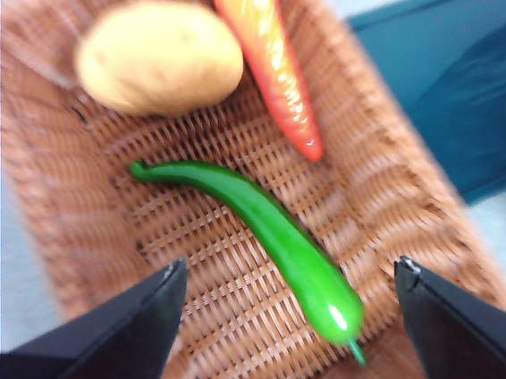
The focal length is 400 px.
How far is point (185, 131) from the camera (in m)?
0.274
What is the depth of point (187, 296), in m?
0.244
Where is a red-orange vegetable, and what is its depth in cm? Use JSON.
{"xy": [269, 54], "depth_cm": 25.1}
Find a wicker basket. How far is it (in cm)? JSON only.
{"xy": [393, 206], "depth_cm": 24.6}
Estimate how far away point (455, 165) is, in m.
0.300
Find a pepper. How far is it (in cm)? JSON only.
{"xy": [269, 233], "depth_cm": 23.3}
